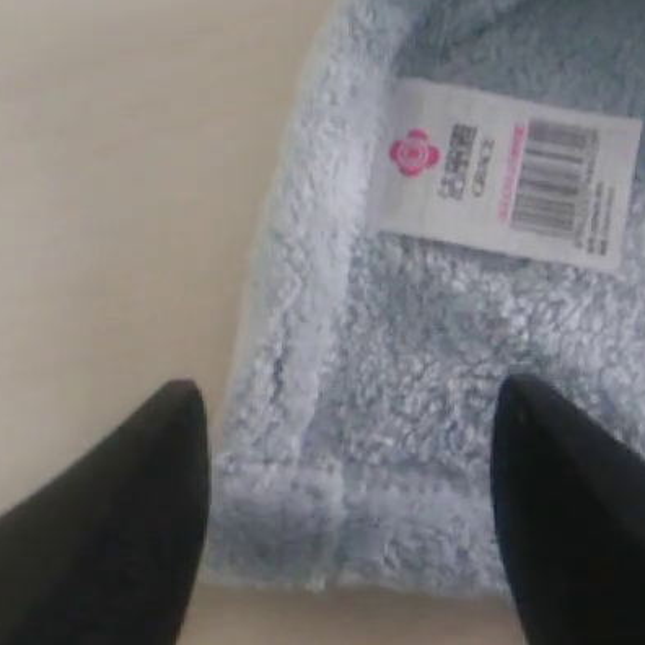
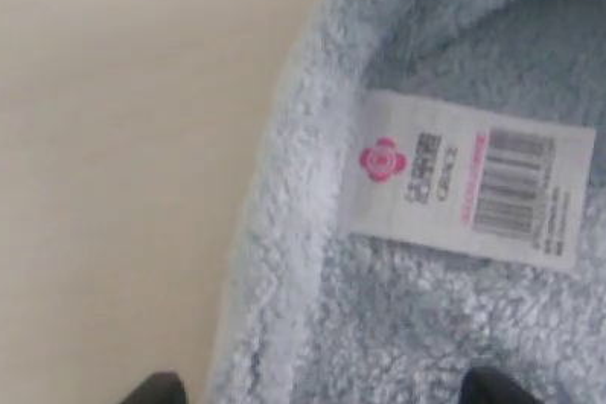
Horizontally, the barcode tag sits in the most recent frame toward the right.
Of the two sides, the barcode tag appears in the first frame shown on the right.
